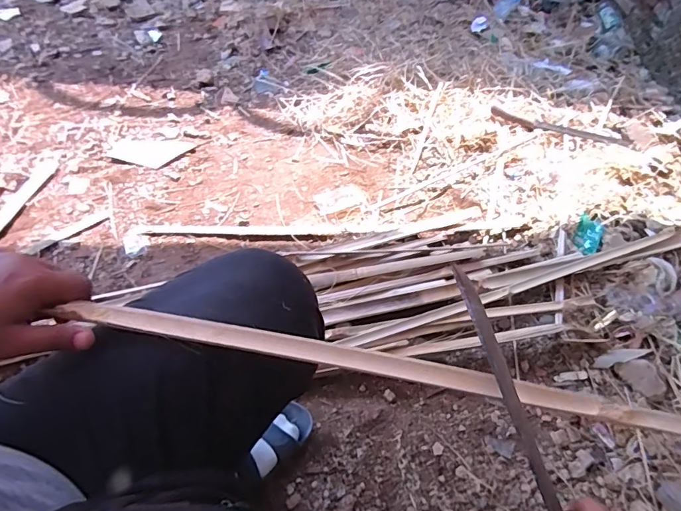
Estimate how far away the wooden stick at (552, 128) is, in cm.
129.3
